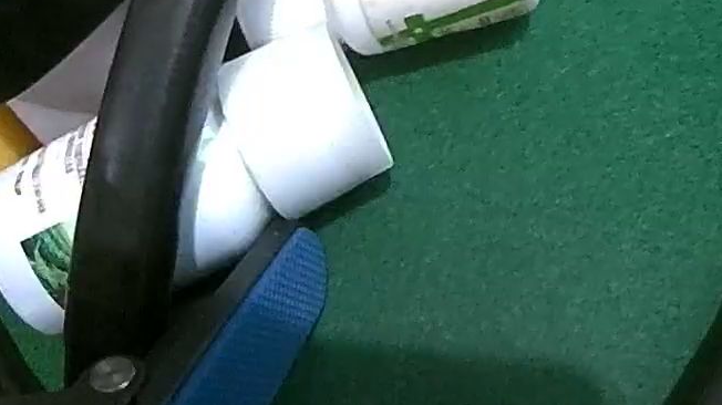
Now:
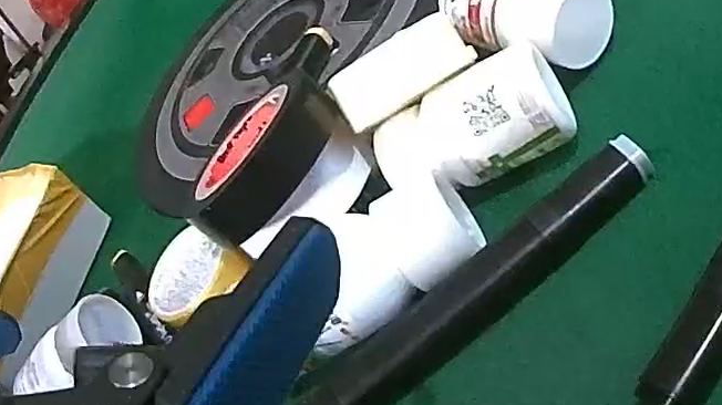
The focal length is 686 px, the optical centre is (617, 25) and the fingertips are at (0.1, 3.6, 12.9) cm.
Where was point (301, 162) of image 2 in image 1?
out of view
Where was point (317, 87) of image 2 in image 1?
out of view
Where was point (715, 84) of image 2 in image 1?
out of view
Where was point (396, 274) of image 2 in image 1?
[250, 187]
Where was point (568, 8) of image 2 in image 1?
out of view
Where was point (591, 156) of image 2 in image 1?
[555, 36]
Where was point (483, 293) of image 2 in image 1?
[391, 234]
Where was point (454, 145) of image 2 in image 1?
out of view
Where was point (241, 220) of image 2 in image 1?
[15, 65]
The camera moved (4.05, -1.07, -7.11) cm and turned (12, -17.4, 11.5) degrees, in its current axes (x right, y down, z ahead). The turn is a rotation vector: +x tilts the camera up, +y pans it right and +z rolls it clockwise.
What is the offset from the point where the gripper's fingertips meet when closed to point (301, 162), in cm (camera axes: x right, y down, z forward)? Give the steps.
Same point in image 1: out of view, so can't triangulate
Estimated depth ≈ 18.3 cm
Right of the camera ≈ -9.3 cm
Down from the camera ≈ 4.0 cm
From the fingertips = (right, down, depth) - fingertips = (-9.3, 4.0, 18.3) - (0.1, 3.6, 12.9) = (-9.4, 0.4, 5.4) cm
Is that point where the fingertips would close? no
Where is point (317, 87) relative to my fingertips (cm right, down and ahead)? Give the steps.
Same point in image 1: out of view, so can't triangulate
Estimated depth ≈ 19.2 cm
Right of the camera ≈ -9.0 cm
Down from the camera ≈ 1.9 cm
From the fingertips = (right, down, depth) - fingertips = (-9.0, 1.9, 19.2) - (0.1, 3.6, 12.9) = (-9.1, -1.7, 6.3) cm
Is that point where the fingertips would close? no
